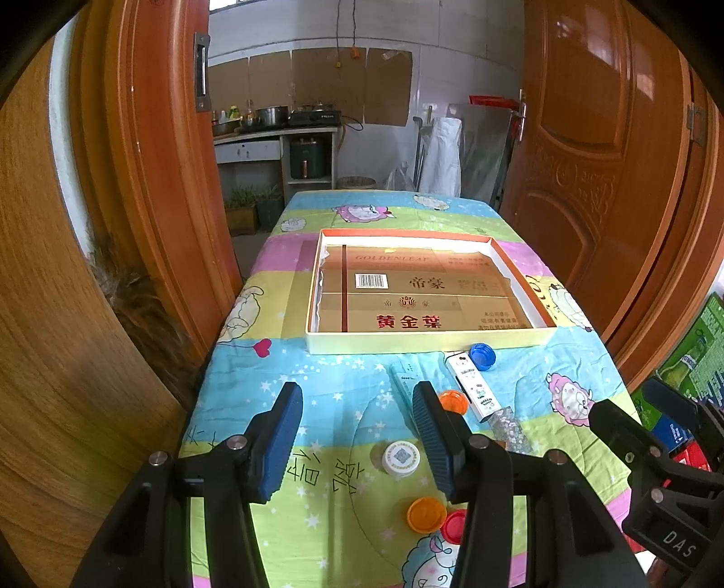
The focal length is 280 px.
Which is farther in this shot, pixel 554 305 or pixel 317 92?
pixel 317 92

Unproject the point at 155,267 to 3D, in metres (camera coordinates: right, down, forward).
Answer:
(-0.188, -0.045, 0.204)

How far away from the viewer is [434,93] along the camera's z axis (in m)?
1.572

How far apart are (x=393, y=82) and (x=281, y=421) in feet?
7.551

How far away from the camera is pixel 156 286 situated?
0.216 m

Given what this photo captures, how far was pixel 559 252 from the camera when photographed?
0.716 metres

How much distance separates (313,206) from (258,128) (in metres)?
1.317

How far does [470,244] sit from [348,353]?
0.310 m

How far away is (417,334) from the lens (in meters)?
0.271

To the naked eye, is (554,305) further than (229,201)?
No

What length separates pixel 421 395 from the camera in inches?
4.19

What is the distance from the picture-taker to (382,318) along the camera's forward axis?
12.90 inches

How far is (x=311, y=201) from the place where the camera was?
62.6 centimetres

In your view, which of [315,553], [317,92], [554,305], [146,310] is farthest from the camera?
[317,92]

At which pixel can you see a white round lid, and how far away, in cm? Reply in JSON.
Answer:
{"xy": [401, 458], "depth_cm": 20.0}

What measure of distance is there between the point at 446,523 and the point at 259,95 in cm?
245.3

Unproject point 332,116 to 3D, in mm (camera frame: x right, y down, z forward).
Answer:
(-155, -1185, 1333)

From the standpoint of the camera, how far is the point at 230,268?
1.091 feet
